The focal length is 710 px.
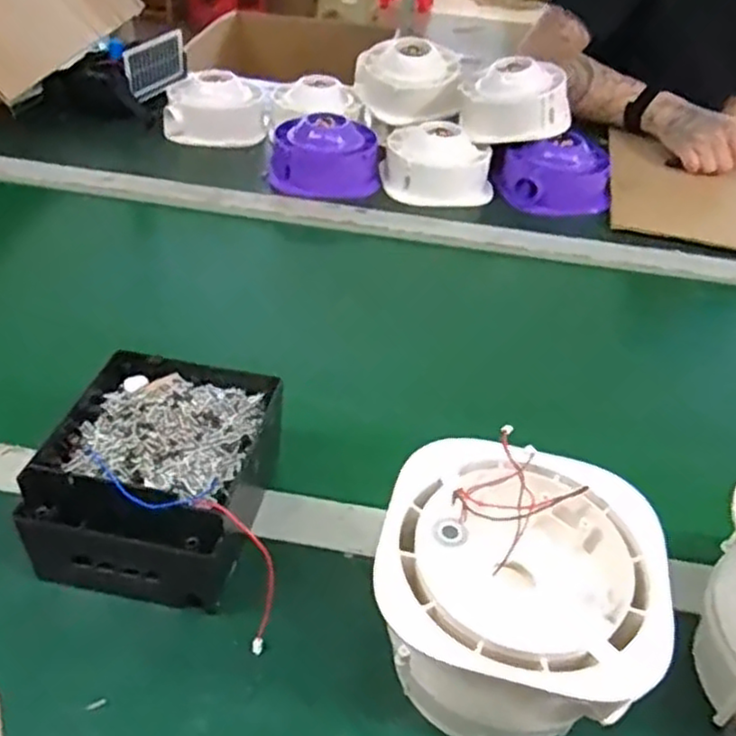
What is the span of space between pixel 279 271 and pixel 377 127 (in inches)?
9.77

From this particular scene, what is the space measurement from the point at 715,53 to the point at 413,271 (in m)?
0.710

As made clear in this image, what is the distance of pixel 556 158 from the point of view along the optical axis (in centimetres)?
85.6

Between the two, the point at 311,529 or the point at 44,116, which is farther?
the point at 44,116

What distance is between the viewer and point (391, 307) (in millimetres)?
1119

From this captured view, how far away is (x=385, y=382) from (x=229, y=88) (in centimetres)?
50.5

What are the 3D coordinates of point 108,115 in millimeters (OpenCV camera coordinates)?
(-347, -337, 944)

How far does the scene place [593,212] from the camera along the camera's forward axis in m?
0.864

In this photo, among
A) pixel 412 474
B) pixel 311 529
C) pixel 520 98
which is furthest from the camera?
pixel 520 98

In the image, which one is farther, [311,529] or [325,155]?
[325,155]

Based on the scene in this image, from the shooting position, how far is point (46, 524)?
1.307ft

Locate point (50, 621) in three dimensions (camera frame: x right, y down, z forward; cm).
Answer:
(-18.0, 14.4, 39.9)

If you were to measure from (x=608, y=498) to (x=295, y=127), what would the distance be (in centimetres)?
64.0

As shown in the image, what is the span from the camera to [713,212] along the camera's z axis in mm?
903

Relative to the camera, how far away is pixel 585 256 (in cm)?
79.1

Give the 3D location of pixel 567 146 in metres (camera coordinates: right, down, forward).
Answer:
(0.245, -0.272, 0.867)

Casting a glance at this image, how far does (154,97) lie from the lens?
1.005m

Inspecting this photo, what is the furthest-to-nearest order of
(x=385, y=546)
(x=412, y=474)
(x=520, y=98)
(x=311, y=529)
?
(x=520, y=98), (x=311, y=529), (x=412, y=474), (x=385, y=546)

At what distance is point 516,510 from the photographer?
14.90 inches

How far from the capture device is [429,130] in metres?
0.863

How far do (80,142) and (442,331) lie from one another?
23.77 inches

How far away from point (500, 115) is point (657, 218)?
0.233m
